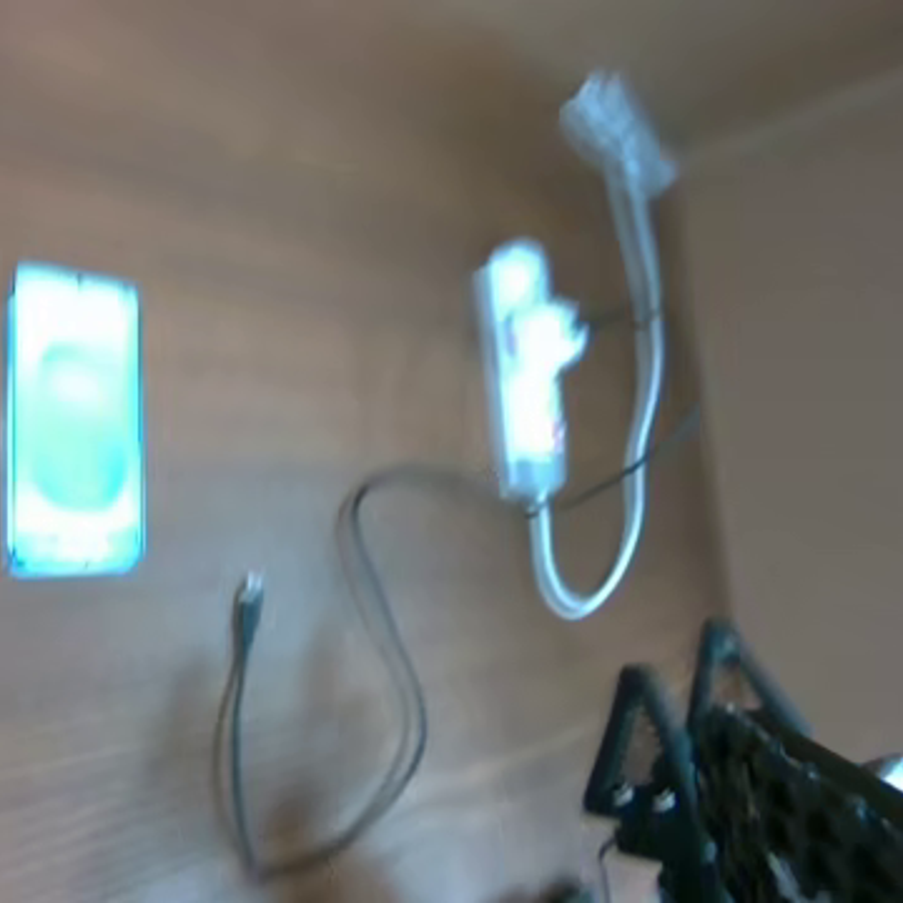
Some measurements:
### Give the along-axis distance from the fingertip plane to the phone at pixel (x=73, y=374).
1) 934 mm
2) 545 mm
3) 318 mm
3

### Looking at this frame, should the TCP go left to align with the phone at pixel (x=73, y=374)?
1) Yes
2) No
1

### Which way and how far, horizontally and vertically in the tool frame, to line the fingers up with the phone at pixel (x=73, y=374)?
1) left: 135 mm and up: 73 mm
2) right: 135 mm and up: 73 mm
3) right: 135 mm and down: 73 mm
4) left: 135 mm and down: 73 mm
4

